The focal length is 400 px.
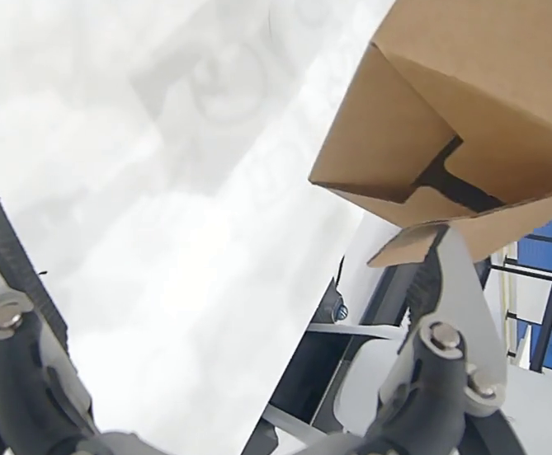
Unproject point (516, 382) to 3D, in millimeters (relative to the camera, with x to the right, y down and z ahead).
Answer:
(291, 188, 505)

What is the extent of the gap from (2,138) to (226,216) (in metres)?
0.18

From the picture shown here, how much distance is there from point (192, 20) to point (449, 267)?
0.23 m

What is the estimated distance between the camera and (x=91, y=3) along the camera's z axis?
7.84 inches

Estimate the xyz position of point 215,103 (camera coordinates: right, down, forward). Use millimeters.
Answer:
(-45, -93, 289)

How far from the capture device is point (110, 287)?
0.803ft

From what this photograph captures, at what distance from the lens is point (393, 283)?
7.283ft

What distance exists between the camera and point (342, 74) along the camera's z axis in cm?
42.9

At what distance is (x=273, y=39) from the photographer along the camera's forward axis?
1.071 feet

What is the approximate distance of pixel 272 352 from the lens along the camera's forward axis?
1.405 ft

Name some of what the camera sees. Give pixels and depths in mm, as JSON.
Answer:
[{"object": "carton", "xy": [471, 96], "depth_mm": 115}]

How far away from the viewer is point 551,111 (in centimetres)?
11.4

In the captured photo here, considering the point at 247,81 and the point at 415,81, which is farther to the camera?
the point at 247,81

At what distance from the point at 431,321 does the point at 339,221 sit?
0.41m

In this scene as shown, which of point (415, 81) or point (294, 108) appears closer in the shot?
point (415, 81)

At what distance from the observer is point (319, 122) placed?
1.358 ft

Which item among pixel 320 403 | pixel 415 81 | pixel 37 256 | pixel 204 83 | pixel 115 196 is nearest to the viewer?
pixel 415 81

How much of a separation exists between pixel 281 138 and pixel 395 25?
248mm
